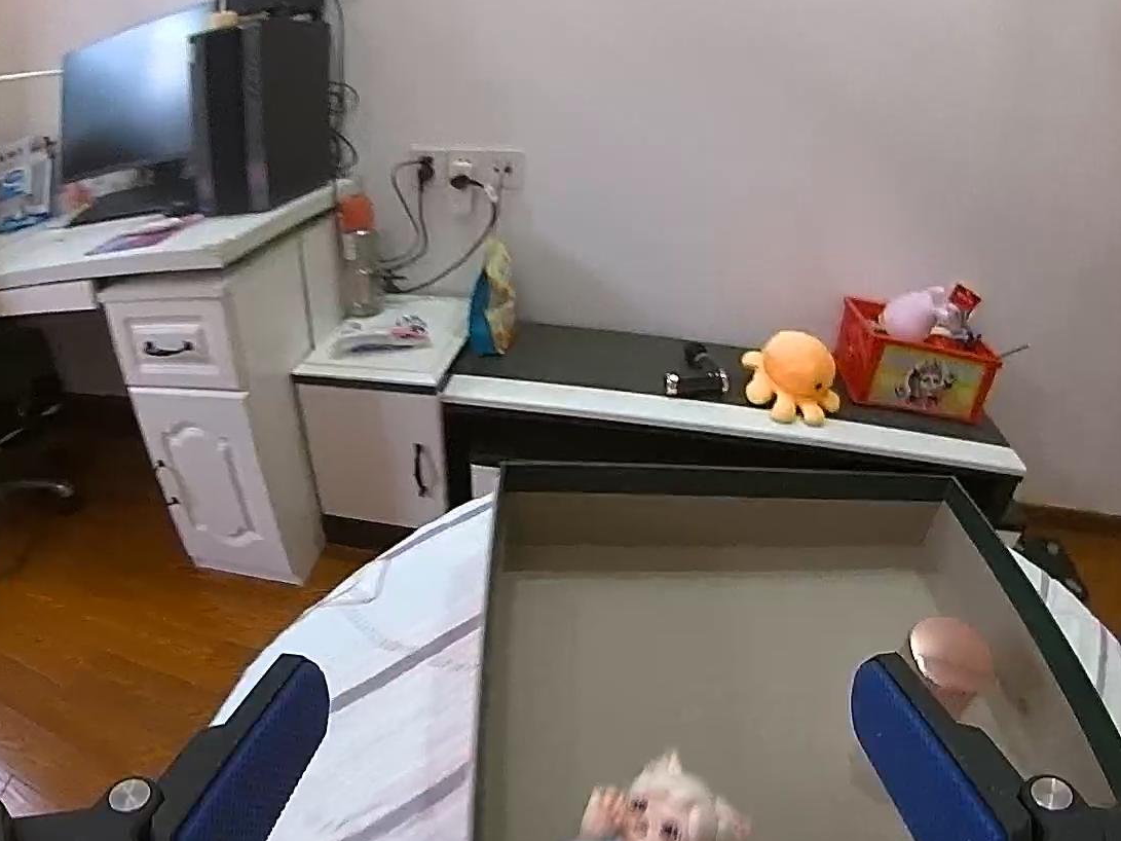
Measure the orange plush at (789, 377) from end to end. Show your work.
True size ≈ 16.5 cm
Endpoints: (785, 330), (794, 418)
Size in pixels = √((794 − 785)² + (418 − 330)²) = 88 px
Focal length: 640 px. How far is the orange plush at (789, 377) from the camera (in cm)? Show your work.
Depth = focal length × true size ÷ size in pixels = 640 × 16.5 ÷ 88 = 120.0 cm
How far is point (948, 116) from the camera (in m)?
1.030
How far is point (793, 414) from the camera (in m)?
1.121
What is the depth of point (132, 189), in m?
1.160
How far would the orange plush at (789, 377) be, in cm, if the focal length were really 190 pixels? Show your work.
Depth = focal length × true size ÷ size in pixels = 190 × 16.5 ÷ 88 = 35.6 cm
